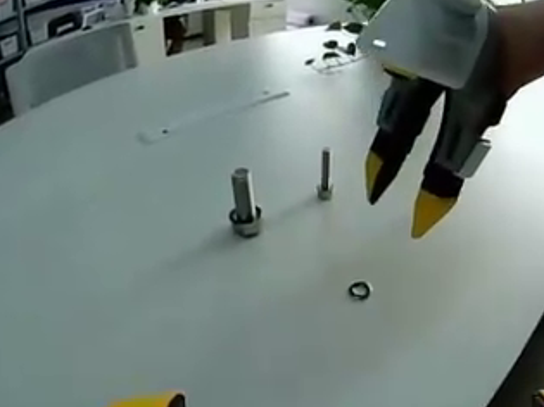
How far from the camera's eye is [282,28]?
3514 mm

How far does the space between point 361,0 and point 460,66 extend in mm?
769

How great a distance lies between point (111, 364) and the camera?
25.9 centimetres

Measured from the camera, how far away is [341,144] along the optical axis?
0.52 m

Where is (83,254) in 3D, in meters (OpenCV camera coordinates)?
(-0.215, 0.050, 0.370)

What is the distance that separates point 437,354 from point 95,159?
55.8cm

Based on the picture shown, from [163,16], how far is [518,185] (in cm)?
305.3

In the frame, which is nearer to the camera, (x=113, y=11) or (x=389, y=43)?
(x=389, y=43)

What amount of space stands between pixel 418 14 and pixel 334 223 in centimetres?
24.2

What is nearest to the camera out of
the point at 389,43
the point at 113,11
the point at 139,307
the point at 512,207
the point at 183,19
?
the point at 389,43

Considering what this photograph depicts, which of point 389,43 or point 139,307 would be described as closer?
point 389,43

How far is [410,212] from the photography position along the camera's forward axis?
1.251 ft

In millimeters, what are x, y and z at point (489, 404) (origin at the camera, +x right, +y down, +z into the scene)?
(151, 145, 198)

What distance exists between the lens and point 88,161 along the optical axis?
0.56m

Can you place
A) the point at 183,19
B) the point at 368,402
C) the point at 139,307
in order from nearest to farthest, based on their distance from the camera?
1. the point at 368,402
2. the point at 139,307
3. the point at 183,19

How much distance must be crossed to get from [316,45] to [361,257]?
0.96m

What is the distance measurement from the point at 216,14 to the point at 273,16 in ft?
1.89

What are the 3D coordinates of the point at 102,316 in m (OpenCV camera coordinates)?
(-0.161, 0.097, 0.300)

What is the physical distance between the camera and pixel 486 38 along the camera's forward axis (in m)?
0.18

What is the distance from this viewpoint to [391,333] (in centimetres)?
26.2

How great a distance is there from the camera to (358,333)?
266mm

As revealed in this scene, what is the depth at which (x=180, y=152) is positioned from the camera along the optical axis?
535mm

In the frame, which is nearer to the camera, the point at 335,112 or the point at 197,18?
the point at 335,112
